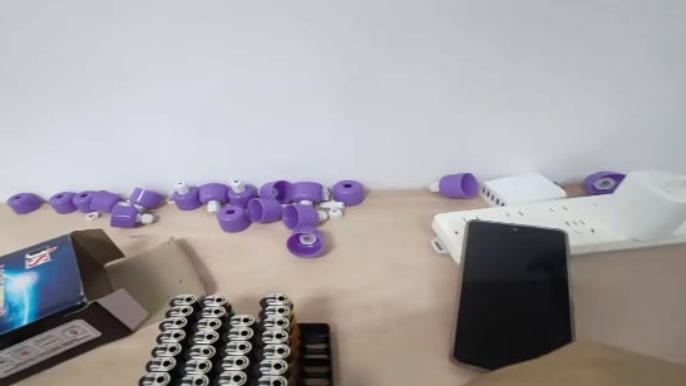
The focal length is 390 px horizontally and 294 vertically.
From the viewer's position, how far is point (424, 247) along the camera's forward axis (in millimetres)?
427

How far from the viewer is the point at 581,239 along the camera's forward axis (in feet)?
1.316

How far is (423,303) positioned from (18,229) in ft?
1.798

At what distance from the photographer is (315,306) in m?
0.352

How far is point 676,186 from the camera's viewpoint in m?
0.361

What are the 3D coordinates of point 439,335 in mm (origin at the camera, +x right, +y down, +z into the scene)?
(73, 150, 324)

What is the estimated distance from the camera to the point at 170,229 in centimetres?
45.5

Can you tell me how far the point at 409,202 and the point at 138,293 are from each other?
0.334 metres

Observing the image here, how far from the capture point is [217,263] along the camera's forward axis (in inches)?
15.75

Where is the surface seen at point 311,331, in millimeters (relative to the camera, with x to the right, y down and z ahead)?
(-29, 158, 329)

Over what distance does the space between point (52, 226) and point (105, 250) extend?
6.98 inches

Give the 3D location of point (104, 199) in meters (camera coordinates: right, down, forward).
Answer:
(-0.323, 0.011, 0.473)

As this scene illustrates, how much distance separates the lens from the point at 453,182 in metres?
0.474

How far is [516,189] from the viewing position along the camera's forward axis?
1.533ft

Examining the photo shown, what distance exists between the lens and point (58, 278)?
11.39 inches

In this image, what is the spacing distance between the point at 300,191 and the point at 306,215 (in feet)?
0.203
